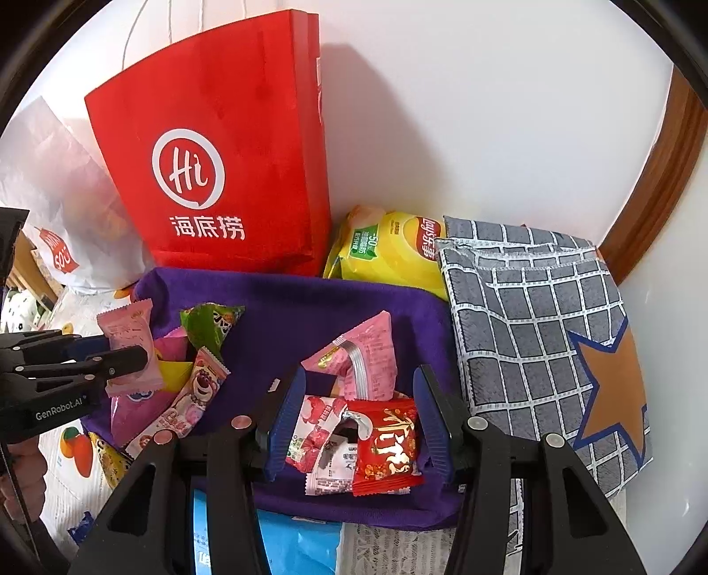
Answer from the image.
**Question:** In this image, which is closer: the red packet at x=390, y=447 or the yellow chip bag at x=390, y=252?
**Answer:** The red packet

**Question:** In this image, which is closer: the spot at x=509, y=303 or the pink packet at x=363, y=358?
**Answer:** The pink packet at x=363, y=358

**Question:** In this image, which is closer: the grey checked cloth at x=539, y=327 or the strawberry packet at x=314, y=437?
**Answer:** The strawberry packet

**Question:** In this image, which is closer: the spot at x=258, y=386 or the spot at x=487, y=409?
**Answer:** The spot at x=487, y=409

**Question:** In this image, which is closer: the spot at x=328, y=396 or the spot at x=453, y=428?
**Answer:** The spot at x=453, y=428

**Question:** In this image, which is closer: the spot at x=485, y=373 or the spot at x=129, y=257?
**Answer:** The spot at x=485, y=373

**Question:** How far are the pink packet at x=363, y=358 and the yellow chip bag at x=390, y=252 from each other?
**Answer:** About 5.2 in

